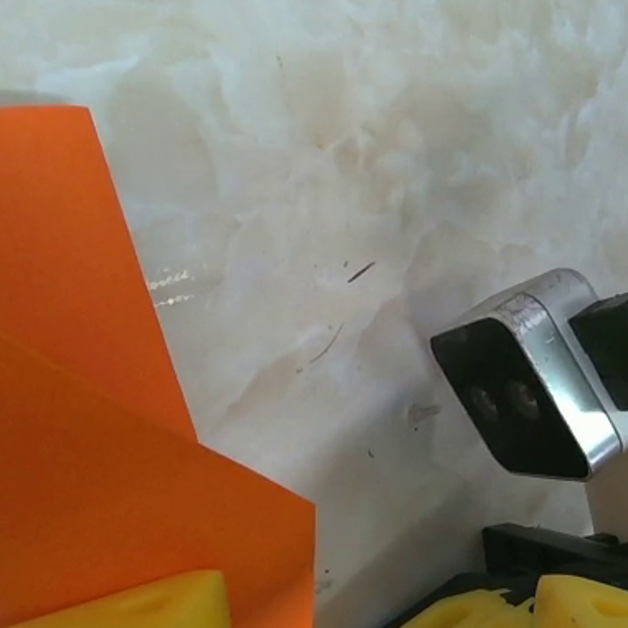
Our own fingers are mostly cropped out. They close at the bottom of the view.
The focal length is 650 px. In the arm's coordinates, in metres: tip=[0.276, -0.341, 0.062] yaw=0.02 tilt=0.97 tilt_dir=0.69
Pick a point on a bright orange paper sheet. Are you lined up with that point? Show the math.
Bright orange paper sheet: at (37, 481)
Where the gripper would land, going straight down: (304, 584)
Offset right in the picture ~ -0.040 m
Offset up in the picture ~ 0.019 m
Picture right, in the arm's axes = (cos(yaw), sin(yaw)) = (cos(0.02), sin(0.02)) = (1.000, 0.020)
Picture up, in the arm's axes = (-sin(yaw), cos(yaw)) = (-0.020, 1.000)
Move = offset right * picture right + offset up * picture up = -0.040 * (1.000, 0.020) + 0.019 * (-0.020, 1.000) = (-0.040, 0.018) m
Target = tip + move = (0.276, -0.341) + (-0.040, 0.018) = (0.236, -0.323) m
Length of the move = sqrt((-0.040)**2 + 0.018**2) = 0.044 m
Lined up (within 0.02 m)? 0.044 >= 0.02, so no
